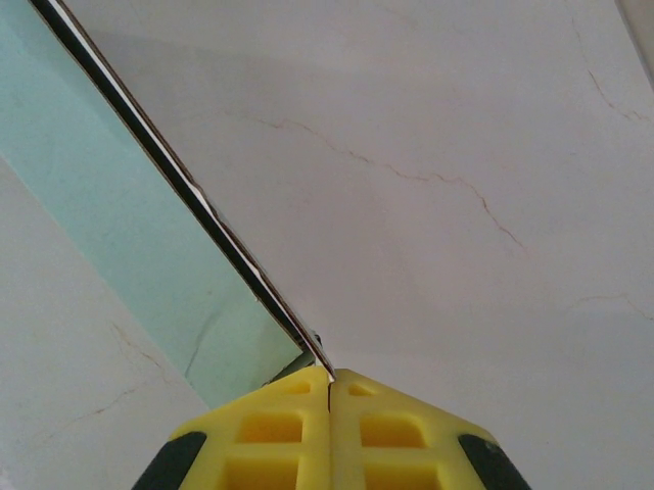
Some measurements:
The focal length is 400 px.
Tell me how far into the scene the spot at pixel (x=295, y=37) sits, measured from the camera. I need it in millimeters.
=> 265 millimeters
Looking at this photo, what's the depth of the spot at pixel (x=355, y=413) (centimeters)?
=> 7.0 centimeters
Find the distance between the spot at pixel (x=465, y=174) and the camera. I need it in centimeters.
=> 29.4 centimeters
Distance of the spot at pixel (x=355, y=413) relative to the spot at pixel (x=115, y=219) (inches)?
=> 2.7 inches
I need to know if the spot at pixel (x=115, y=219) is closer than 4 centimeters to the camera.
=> no
